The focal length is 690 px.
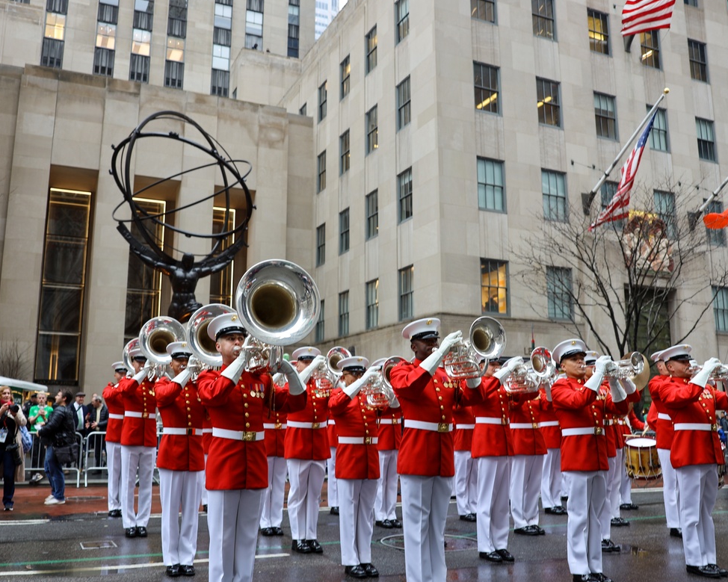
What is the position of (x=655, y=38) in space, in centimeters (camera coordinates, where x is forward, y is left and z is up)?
(3144, -1331, 1155)

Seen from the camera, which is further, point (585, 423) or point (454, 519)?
point (454, 519)

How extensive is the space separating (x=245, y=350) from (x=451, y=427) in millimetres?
2469

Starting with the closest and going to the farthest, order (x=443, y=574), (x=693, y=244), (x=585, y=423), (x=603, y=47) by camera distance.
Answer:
(x=443, y=574)
(x=585, y=423)
(x=693, y=244)
(x=603, y=47)

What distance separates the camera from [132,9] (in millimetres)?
62511

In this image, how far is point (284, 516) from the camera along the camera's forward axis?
1268cm

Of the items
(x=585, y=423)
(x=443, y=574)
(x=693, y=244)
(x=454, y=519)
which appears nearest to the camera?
(x=443, y=574)

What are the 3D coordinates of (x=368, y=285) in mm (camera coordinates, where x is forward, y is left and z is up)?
(31015, -219, 236)

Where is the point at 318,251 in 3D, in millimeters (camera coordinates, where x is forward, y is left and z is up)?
(37123, 2475, 2135)

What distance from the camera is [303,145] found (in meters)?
38.3

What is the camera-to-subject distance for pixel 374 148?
31506 millimetres

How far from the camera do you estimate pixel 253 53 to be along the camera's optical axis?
48.2m

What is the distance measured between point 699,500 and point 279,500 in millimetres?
6071

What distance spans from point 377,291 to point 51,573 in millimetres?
22517

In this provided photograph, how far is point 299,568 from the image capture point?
8.48 meters

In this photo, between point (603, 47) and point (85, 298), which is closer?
point (603, 47)

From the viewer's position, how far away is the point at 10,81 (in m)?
33.9

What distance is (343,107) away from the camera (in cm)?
3484

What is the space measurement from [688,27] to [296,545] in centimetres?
3227

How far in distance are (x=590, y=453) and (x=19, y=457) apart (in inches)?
428

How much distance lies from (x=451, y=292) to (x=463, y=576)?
17733 millimetres

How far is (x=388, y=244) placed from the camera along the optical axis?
1152 inches

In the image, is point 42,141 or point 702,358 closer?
point 702,358
